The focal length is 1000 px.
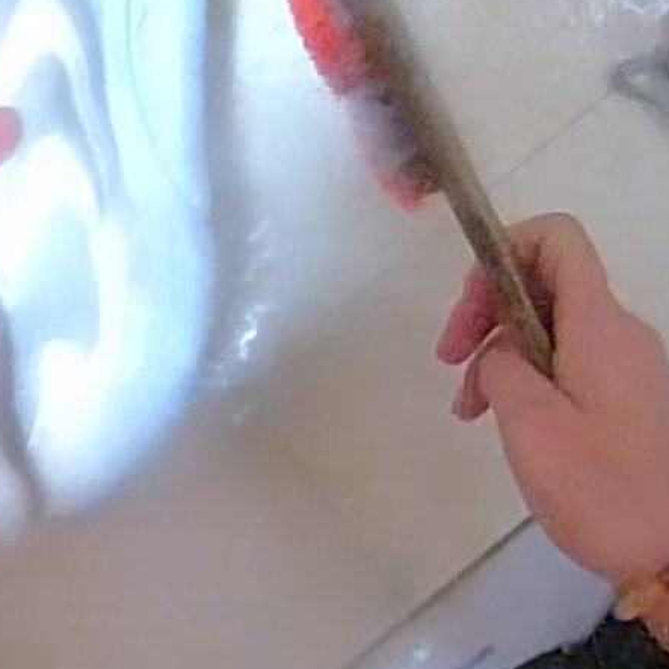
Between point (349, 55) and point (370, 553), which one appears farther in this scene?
point (370, 553)

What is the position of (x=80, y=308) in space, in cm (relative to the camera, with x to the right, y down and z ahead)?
(-8.5, -0.9, 34.3)

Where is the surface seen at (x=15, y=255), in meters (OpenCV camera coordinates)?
(-0.104, -0.026, 0.336)

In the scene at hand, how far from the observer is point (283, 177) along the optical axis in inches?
17.86

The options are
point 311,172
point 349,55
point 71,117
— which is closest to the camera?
point 349,55

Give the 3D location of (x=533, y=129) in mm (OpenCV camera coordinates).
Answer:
(95, -98, 468)

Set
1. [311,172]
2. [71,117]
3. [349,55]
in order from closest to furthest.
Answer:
[349,55], [71,117], [311,172]

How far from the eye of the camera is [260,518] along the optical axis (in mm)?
484

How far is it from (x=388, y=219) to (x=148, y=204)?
126mm

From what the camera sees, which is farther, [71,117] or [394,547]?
[394,547]

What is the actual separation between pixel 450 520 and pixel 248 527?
0.314ft

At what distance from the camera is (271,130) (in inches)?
17.71

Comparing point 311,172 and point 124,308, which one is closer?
point 124,308

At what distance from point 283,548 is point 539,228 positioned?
8.59 inches

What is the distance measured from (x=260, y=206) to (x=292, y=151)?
2.9 centimetres

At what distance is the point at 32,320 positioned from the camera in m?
0.341

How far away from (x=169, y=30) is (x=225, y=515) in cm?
22.9

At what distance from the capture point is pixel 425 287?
1.467ft

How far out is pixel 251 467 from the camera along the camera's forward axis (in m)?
0.479

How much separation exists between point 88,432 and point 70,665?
7.12 inches

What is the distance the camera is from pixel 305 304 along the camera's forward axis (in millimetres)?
462

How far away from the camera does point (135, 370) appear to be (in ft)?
1.167

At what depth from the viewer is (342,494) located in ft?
1.563
